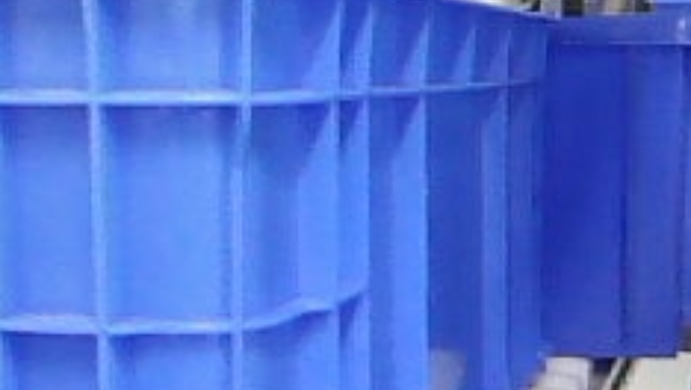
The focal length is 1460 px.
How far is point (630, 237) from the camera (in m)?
0.73
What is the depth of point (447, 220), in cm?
51.6
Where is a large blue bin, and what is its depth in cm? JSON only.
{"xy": [639, 81], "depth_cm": 71.2}
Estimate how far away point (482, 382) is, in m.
0.58
